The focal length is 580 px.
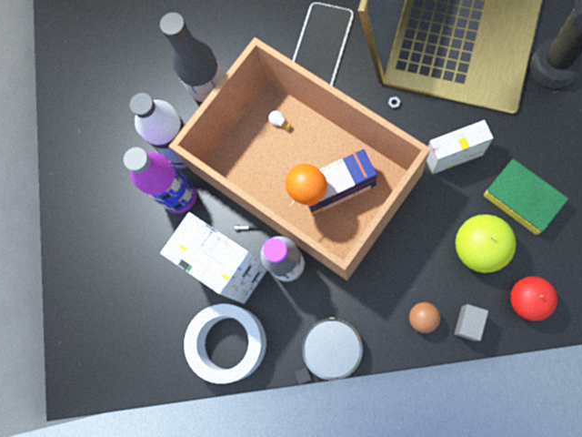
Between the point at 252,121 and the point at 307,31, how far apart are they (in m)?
0.178

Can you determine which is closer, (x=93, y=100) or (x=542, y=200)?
(x=542, y=200)

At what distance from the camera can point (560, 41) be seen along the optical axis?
0.808 meters

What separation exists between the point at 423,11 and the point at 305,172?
370mm

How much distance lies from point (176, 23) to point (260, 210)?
0.851ft

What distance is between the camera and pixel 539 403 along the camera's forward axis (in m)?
1.537

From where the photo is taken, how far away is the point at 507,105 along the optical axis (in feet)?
2.896

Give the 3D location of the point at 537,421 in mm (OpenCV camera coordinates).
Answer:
(663, 545, 1527)

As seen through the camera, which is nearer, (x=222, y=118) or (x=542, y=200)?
(x=542, y=200)

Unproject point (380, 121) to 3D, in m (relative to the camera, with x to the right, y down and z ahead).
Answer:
(0.123, -0.133, 0.787)

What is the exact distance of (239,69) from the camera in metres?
0.839

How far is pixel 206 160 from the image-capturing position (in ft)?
3.048

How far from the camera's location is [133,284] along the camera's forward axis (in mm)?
903

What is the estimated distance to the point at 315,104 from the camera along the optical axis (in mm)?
895

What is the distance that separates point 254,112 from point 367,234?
0.311 metres

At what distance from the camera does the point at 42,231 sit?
37.00 inches

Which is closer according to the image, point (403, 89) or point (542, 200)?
point (542, 200)
